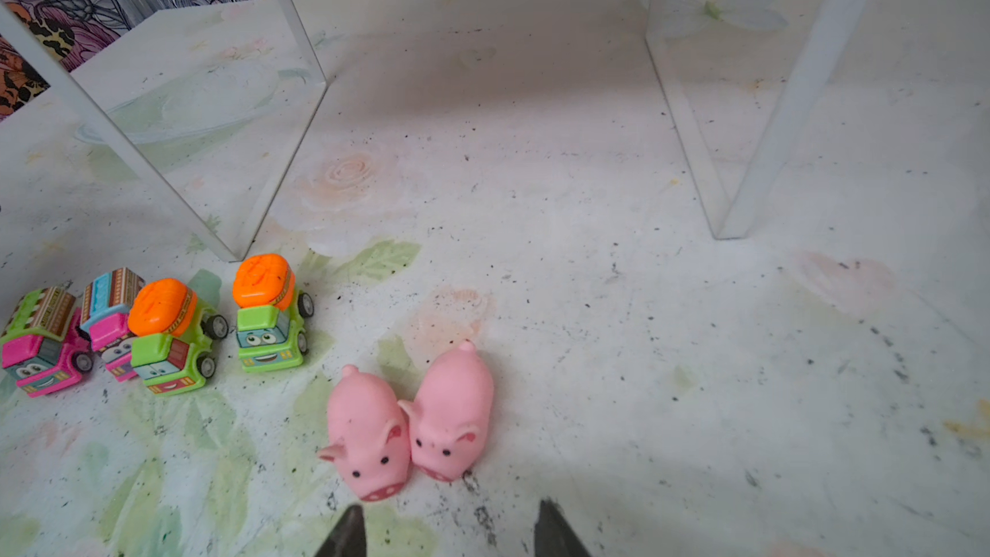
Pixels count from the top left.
In this image, the green car near column 271, row 329 sits on the gripper's left.
The fingertips would come level with the pink car near column 45, row 348 after a forward move of 4.6 inches.
Straight-line range from the fingertips to the small pink plastic pig near column 366, row 451: 2.3 inches.
